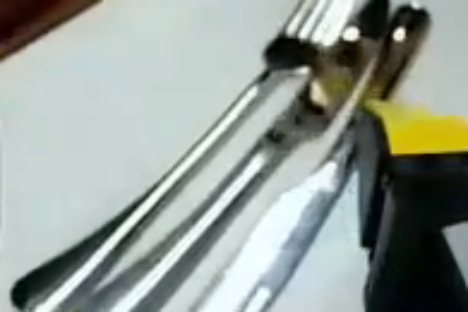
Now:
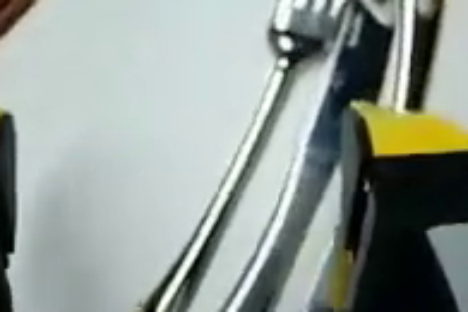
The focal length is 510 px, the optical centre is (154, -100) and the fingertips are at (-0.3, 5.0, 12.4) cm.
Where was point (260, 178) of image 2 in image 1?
[217, 164]
